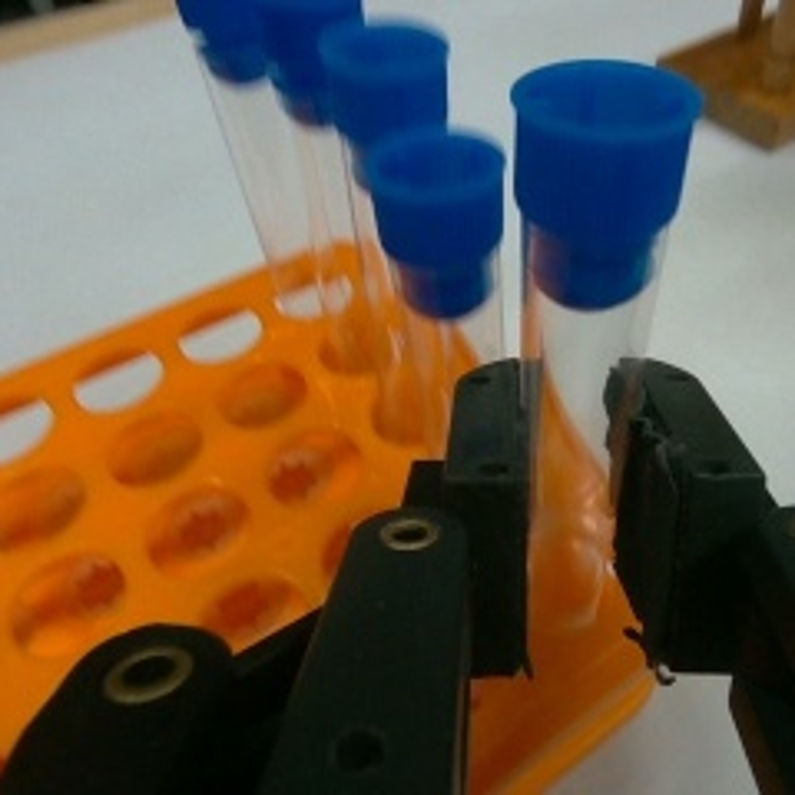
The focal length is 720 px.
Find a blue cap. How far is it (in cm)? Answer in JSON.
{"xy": [432, 167], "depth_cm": 7.3}
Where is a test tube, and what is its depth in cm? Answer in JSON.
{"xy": [607, 110], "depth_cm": 6.2}
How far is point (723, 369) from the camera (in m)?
0.21
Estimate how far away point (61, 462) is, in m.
0.14
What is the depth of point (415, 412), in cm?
13.4
